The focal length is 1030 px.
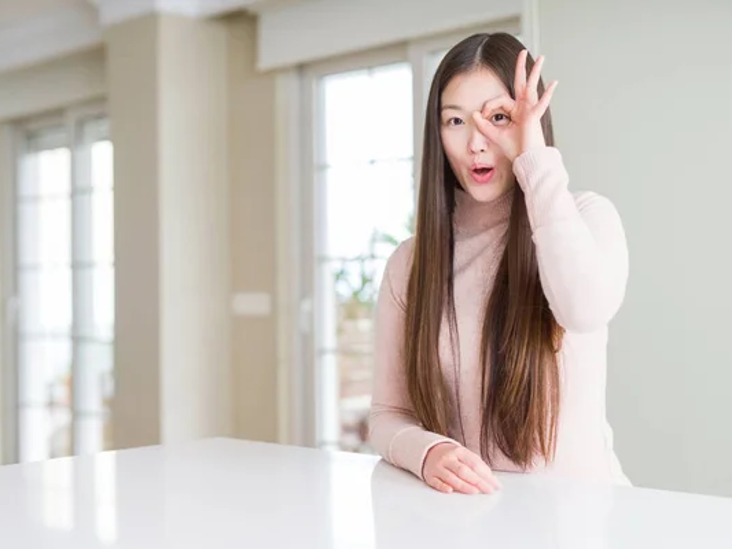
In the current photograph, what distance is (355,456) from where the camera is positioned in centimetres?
155

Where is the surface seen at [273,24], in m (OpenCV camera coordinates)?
(-0.40, -1.08, 4.43)

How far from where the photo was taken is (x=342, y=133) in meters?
4.39

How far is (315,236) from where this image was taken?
4462 mm

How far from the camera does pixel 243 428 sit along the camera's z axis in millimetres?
4722

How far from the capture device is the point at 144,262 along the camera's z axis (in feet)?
15.3

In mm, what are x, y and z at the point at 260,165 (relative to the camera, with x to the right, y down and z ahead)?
(-476, -491, 4618)

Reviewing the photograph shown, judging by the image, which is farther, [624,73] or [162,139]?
[162,139]

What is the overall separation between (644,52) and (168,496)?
2185 mm

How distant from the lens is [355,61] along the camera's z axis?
4273 millimetres

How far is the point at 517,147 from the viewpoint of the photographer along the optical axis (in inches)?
61.2

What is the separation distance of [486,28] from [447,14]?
0.16m

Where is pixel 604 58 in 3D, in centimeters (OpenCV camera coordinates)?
(71, -64, 305)

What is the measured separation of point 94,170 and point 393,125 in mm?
2124

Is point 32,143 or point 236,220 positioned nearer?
point 236,220

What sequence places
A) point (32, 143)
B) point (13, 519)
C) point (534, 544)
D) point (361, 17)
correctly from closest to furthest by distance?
point (534, 544) < point (13, 519) < point (361, 17) < point (32, 143)

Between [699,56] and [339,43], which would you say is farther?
[339,43]

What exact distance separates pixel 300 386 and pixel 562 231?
10.4ft

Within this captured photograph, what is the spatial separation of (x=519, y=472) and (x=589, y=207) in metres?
0.41

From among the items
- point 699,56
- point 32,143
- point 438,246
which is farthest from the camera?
point 32,143

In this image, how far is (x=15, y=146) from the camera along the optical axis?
20.0 ft

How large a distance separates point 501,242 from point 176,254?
3133 mm

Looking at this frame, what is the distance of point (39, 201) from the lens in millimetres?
6002
